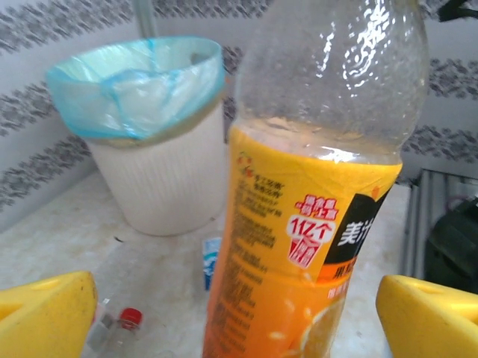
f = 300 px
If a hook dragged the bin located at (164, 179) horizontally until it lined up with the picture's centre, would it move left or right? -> right
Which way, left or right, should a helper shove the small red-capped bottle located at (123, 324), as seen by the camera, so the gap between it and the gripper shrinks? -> right
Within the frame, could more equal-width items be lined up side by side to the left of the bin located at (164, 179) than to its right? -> no
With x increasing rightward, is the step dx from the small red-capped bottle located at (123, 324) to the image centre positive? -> yes
